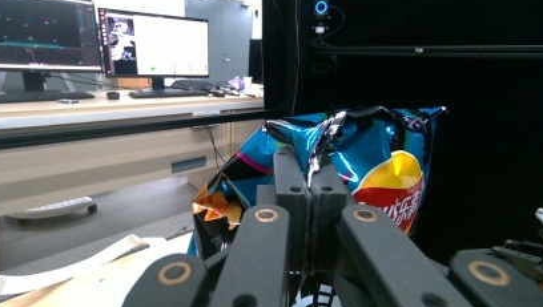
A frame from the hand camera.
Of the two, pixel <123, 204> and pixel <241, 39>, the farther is pixel <241, 39>.
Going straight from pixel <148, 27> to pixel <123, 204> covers 3.6 feet.
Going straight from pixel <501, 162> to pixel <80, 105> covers 5.6 feet.
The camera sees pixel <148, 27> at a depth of 5.3 feet.
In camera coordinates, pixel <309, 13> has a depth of 4.6 feet.
